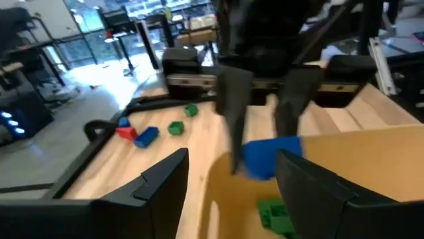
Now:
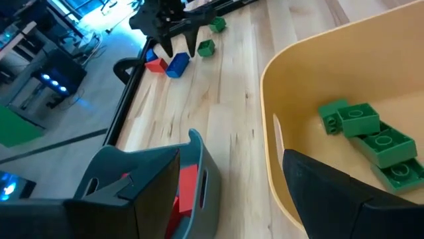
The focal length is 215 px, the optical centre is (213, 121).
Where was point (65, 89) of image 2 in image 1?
[22, 132]
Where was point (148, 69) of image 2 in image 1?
[117, 134]
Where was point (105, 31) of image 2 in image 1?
[89, 86]
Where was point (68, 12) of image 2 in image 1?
[59, 62]
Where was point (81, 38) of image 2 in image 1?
[62, 86]
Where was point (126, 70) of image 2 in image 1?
[96, 130]
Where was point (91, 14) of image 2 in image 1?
[81, 69]
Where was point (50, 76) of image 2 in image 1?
[12, 115]
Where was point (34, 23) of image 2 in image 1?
[20, 64]
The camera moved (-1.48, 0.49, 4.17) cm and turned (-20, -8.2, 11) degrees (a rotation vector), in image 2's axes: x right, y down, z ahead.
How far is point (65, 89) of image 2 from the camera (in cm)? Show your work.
Same point in image 1: (22, 132)
Lens distortion: small
With the camera's turn undone = (22, 132) rotated by (20, 8.2, -11) degrees = (67, 89)
Disparity in x = 67 − 65 = 2 px, too small to triangulate
Depth ≈ 309.3 cm
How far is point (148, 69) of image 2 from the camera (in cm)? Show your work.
Same point in image 1: (117, 134)
Lens distortion: small
With the camera's turn undone = (117, 134) rotated by (20, 8.2, -11) degrees = (147, 74)
Disparity in y = 74 − 69 = 5 px, too small to triangulate
Depth ≈ 60.3 cm
